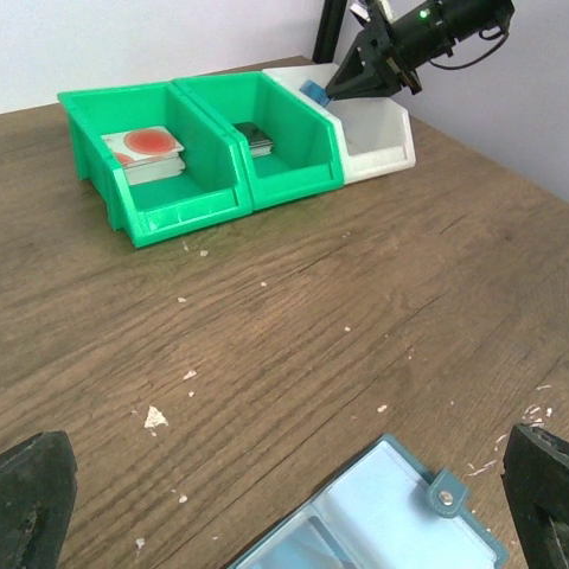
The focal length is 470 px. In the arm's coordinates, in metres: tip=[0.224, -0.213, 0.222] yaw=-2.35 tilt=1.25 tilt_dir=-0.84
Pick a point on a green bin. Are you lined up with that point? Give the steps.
Green bin: pixel (209, 195)
Spot straight below the gripper: below the picture
Error right in the picture ≈ -0.046 m
Error up in the picture ≈ 0.324 m
Picture right, in the arm's axes = (cos(yaw), sin(yaw)) = (cos(-2.35), sin(-2.35)) = (-0.703, -0.711)
Picture up, in the arm's axes = (-sin(yaw), cos(yaw)) = (0.711, -0.703)
Move = error right × picture right + error up × picture up = -0.046 × (-0.703, -0.711) + 0.324 × (0.711, -0.703) = (0.263, -0.195) m
New position = tip + move = (0.224, -0.213) + (0.263, -0.195) = (0.487, -0.408) m
Distance to move = √(0.263² + (-0.195)²) = 0.327 m
Lined up (within 0.02 m)? 0.327 ≥ 0.02, so no
